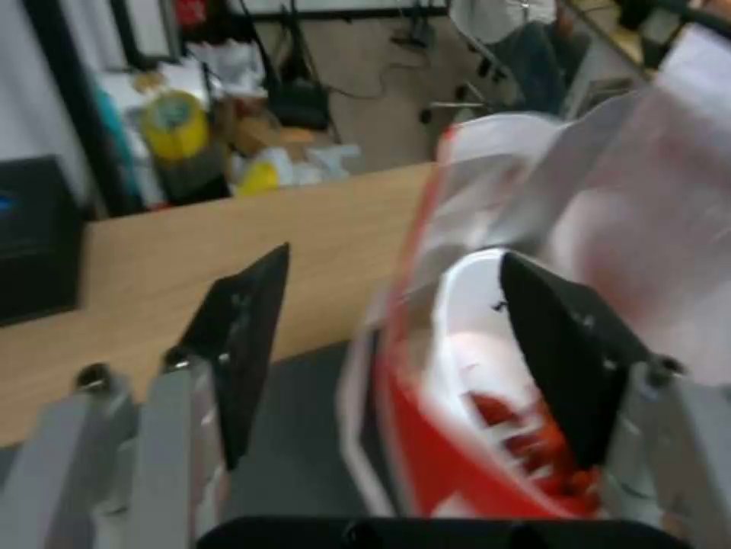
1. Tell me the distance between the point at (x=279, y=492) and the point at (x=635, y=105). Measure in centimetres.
44.2
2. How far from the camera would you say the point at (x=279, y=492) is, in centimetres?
39.3
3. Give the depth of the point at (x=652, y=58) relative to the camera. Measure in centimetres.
113.7
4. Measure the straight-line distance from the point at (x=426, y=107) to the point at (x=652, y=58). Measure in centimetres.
143.0
